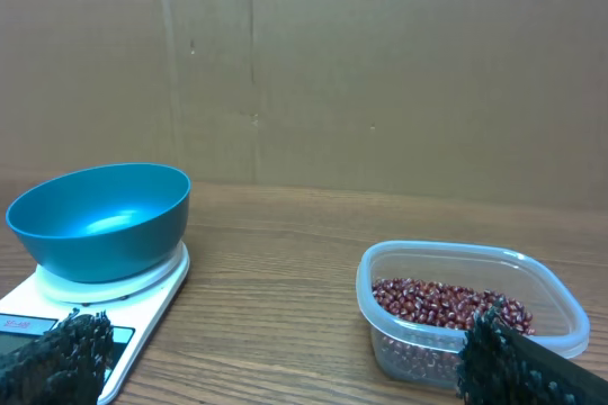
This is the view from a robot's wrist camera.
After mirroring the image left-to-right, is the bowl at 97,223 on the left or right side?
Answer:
Right
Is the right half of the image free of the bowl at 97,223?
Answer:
Yes
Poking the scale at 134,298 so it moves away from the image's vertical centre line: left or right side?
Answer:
Right
